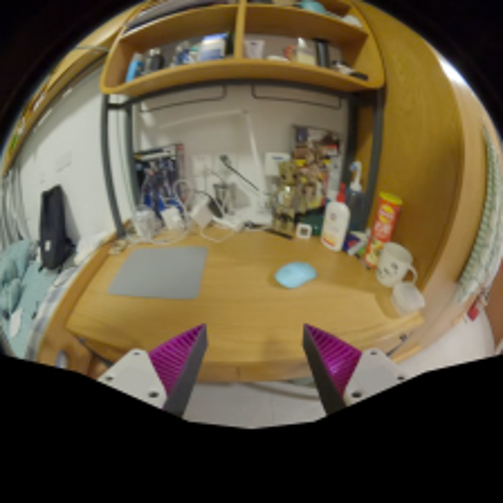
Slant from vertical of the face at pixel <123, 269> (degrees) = 90
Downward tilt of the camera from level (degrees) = 34
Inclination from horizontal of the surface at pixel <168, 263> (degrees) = 0
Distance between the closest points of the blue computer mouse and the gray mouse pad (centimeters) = 17.4
